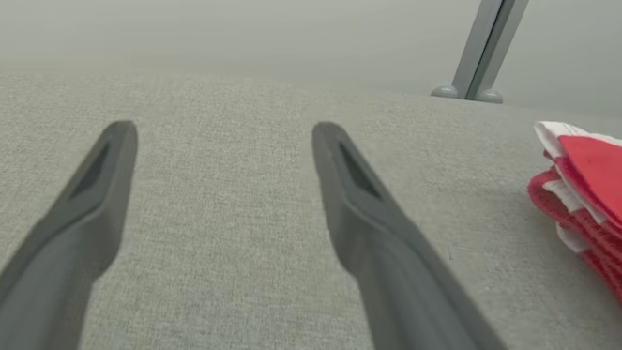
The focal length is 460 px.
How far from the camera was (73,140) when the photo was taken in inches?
12.37

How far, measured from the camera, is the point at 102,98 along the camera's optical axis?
368 millimetres

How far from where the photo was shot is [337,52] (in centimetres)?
72.5

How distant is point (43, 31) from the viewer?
0.69 m

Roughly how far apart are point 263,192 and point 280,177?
0.02 metres

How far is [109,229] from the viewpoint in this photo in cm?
7.8

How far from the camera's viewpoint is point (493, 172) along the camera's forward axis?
356 mm

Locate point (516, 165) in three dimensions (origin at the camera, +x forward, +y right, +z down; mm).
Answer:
(368, 150, -9)

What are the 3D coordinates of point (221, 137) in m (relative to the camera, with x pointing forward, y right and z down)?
(0.344, -0.067, -0.028)

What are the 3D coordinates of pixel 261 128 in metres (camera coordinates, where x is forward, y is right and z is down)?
(0.364, -0.039, -0.037)

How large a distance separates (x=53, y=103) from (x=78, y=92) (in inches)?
1.08

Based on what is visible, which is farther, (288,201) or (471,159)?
(471,159)

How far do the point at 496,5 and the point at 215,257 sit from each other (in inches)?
24.33

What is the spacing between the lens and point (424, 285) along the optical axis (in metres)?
0.07

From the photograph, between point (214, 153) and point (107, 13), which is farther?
point (107, 13)

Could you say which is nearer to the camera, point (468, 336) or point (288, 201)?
point (468, 336)

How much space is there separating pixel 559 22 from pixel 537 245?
0.54 meters

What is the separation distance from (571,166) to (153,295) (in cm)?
22.7

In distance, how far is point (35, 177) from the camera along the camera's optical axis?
278mm

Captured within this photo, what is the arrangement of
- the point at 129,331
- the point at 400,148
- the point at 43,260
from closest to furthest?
the point at 43,260
the point at 129,331
the point at 400,148

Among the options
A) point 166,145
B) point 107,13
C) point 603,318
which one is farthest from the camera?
point 107,13

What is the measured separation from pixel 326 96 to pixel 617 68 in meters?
0.56

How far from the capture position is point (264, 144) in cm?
34.2
